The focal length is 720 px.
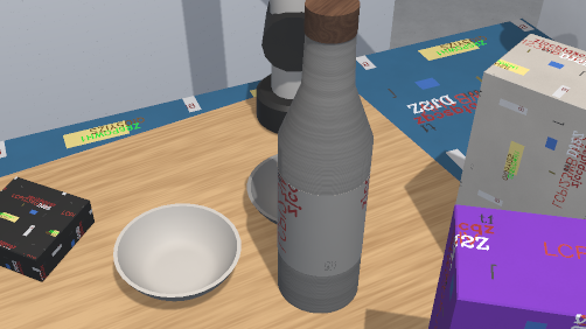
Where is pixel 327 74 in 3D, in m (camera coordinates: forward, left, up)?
(0.411, -0.019, 0.051)

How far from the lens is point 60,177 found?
0.633 m

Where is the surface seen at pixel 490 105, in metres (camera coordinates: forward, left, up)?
(0.474, -0.124, 0.038)

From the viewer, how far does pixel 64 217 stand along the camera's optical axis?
556mm

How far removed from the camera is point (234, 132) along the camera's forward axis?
68.8cm

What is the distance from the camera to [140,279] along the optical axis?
0.533m

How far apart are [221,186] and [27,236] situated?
17.3 centimetres

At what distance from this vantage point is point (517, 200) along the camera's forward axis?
499 millimetres

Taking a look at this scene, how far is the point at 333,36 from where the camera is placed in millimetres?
396

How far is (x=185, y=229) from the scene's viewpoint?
1.869 feet

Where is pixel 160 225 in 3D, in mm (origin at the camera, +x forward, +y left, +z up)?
(566, 106, -49)

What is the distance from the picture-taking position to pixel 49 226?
54.8cm

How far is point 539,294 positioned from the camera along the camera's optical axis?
32.5cm
